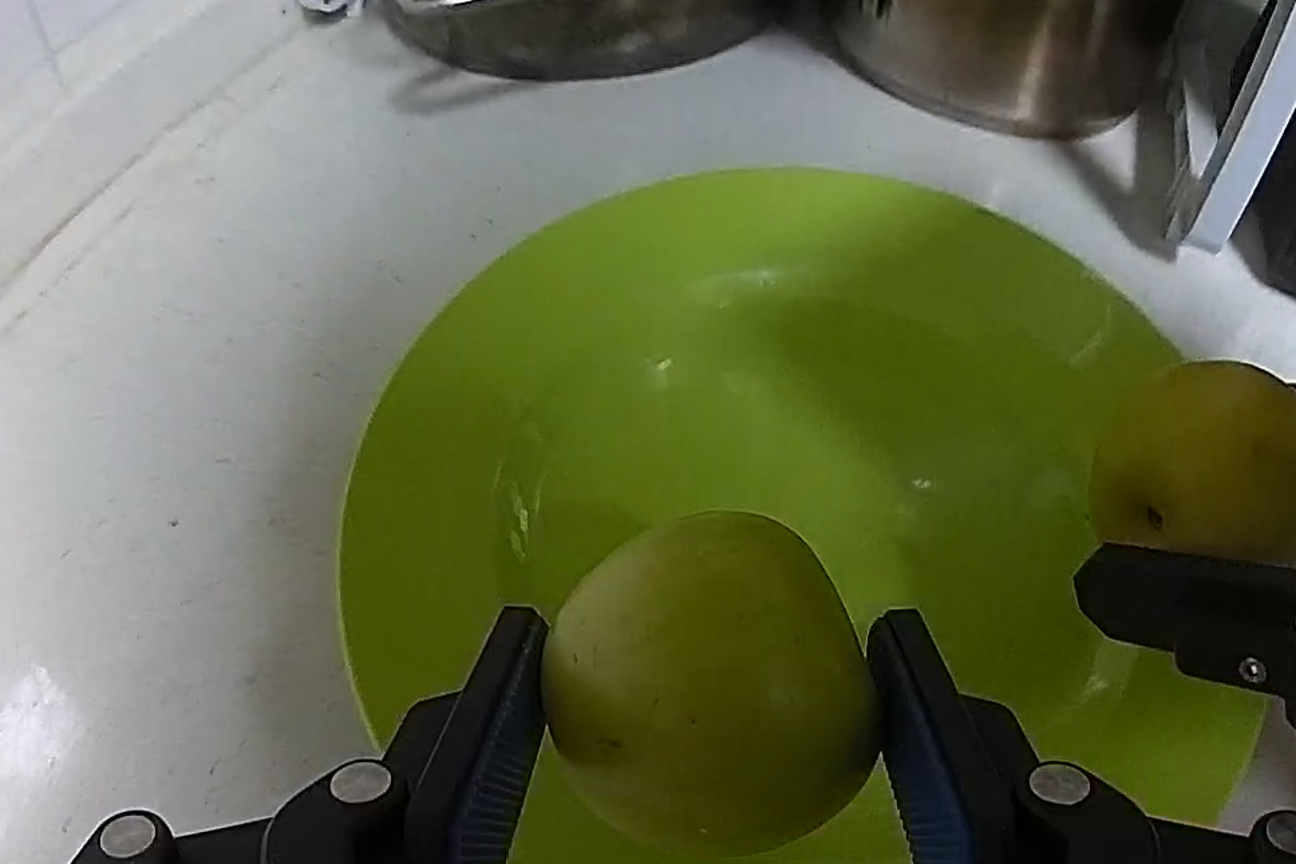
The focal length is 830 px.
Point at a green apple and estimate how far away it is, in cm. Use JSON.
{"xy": [706, 690], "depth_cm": 9.5}
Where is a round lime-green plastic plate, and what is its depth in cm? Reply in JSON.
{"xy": [869, 363], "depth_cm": 21.8}
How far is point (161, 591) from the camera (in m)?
0.18
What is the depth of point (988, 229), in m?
0.23
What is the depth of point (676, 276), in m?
0.23
